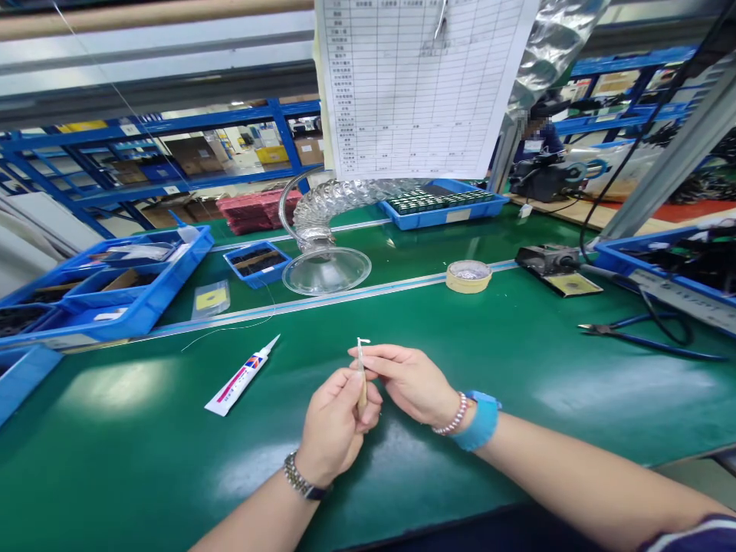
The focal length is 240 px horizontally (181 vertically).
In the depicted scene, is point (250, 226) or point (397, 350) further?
point (250, 226)

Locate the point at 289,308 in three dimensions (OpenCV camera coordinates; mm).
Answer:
(-172, 92, 511)

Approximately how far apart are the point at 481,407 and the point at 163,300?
2.182 ft

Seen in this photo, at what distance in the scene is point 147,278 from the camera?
0.634 m

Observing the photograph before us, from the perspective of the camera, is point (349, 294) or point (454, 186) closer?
point (349, 294)

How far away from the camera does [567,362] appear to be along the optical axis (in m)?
0.359

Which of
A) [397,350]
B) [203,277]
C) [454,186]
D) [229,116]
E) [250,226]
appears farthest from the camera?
[229,116]

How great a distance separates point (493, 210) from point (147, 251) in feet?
3.506

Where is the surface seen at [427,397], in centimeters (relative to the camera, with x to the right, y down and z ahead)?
(5.5, 15.2, 22.8)

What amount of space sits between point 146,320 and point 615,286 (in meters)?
0.943

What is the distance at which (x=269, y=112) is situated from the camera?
5.445 feet

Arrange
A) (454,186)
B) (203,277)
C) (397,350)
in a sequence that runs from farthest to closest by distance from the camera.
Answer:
1. (454,186)
2. (203,277)
3. (397,350)

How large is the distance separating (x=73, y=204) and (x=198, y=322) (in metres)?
2.929

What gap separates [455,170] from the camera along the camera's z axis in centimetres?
33.5

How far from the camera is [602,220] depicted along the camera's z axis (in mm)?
718

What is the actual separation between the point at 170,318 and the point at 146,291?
0.312 feet

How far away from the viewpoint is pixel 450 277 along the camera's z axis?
500mm

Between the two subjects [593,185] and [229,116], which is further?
[229,116]

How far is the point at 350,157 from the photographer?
1.095 feet

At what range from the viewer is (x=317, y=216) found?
52.2cm

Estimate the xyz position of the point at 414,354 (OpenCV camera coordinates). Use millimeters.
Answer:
(51, 116, 270)

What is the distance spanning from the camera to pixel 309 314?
49.2 cm

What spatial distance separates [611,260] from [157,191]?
290.7cm
